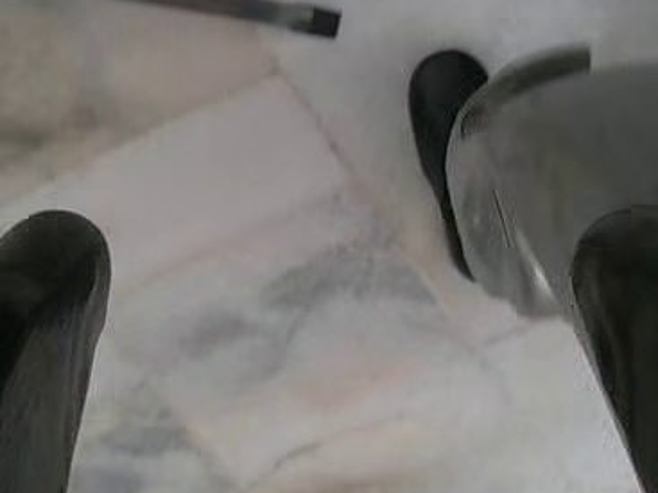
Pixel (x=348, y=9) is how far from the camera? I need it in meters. Relative to the camera, pixel (x=348, y=9) sits at a depth of 0.549 m.
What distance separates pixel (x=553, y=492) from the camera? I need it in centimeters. Pixel (x=553, y=492) lies at roughly 64.7 cm from the camera.
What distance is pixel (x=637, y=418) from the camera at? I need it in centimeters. The camera is separated from pixel (x=637, y=418) by 8.9 cm.
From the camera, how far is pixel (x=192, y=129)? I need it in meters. The distance between the lens and pixel (x=192, y=129) is 0.583 m.
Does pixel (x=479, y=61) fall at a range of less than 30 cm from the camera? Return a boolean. false
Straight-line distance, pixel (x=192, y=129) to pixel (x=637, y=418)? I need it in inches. The distance of pixel (x=192, y=129) from pixel (x=637, y=418) is about 20.8 in.
